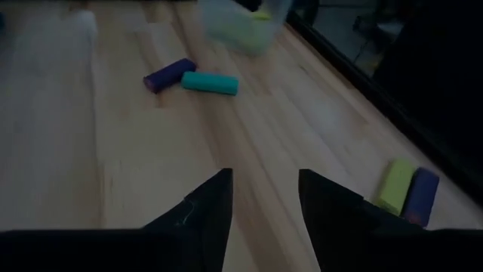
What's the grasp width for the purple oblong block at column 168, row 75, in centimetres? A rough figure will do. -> About 3 cm
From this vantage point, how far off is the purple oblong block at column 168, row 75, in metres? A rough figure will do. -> About 0.33 m
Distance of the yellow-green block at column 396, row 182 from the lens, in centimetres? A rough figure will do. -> About 27 cm
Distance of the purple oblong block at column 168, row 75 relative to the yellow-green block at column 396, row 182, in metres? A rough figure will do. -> About 0.31 m
